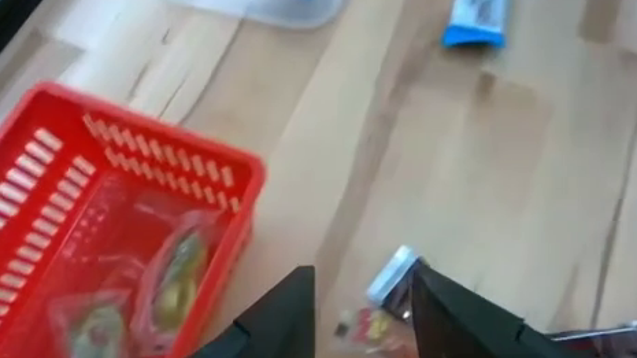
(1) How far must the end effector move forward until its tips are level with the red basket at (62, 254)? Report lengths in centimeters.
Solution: 9.8 centimeters.
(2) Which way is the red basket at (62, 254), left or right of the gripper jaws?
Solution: Left.
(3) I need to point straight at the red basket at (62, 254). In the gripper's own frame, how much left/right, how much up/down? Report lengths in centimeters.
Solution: Left by 13.8 centimeters / down by 3.9 centimeters.
